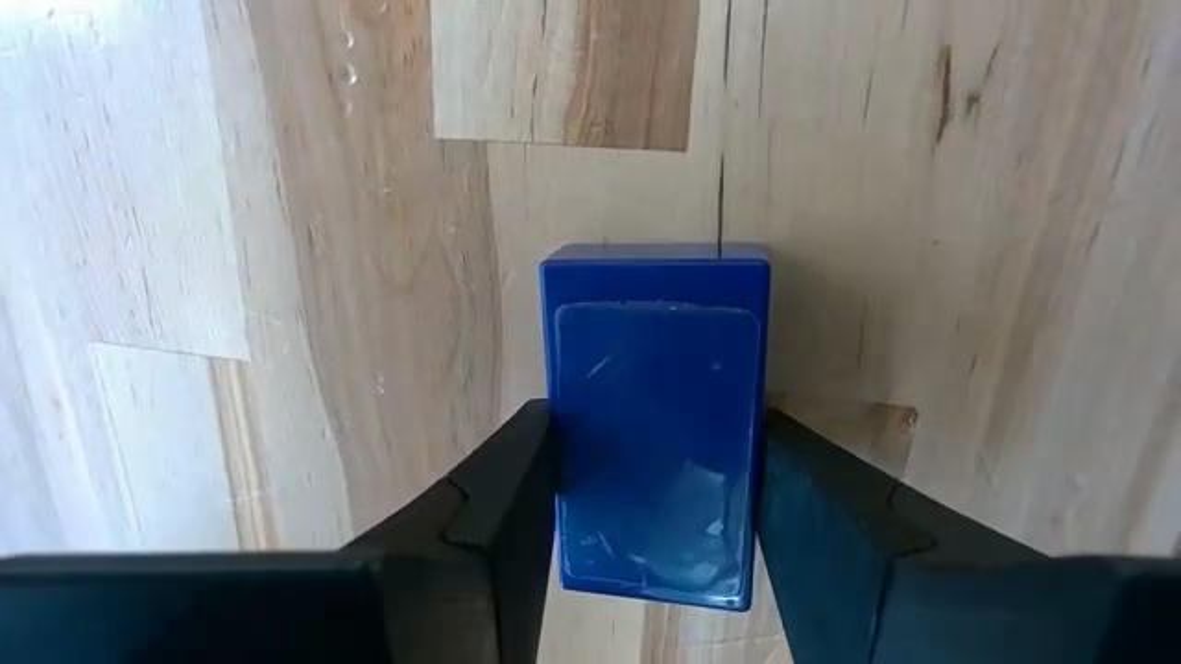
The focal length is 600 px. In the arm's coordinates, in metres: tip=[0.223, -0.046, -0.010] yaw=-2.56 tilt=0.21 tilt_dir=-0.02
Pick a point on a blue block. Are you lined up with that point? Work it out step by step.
Blue block: at (656, 425)
Going straight down, the gripper lands at: (649, 440)
Offset right in the image ≈ 0.003 m
Offset up in the image ≈ 0.014 m
Image right, in the arm's axes = (cos(yaw), sin(yaw)) = (cos(-2.56), sin(-2.56)) = (-0.836, -0.549)
Image up, in the arm's axes = (-sin(yaw), cos(yaw)) = (0.549, -0.836)
Move = offset right · image right + offset up · image up = 0.003 · (-0.836, -0.549) + 0.014 · (0.549, -0.836) = (0.005, -0.013) m
Goal = tip + move = (0.223, -0.046) + (0.005, -0.013) = (0.228, -0.059) m
Length of the move = √(0.005² + (-0.013)²) = 0.014 m
Lined up (within 0.02 m)? 0.014 < 0.02, so yes
